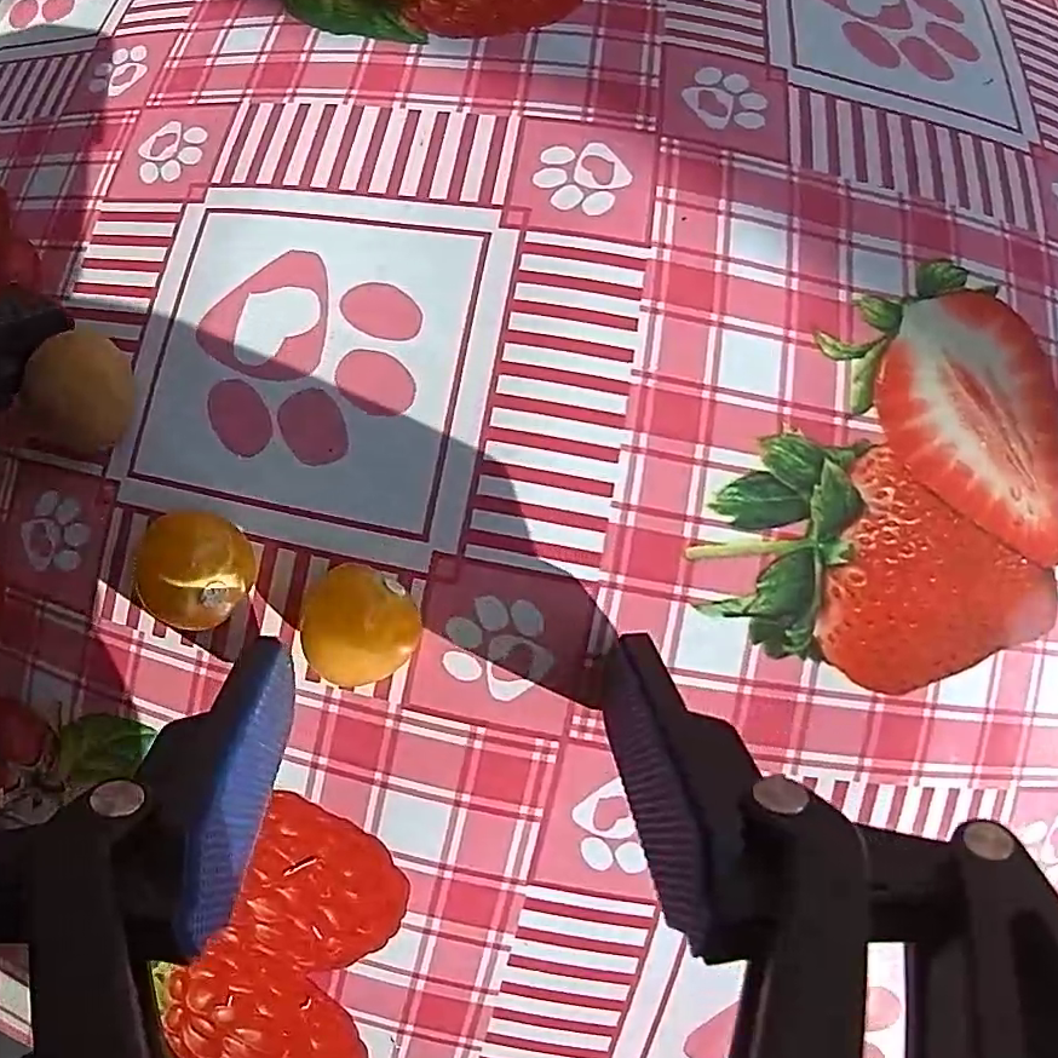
the yellow tomato at (x=358, y=621)_width:
2.0 cm
depth at the yellow tomato at (x=358, y=621):
12.0 cm
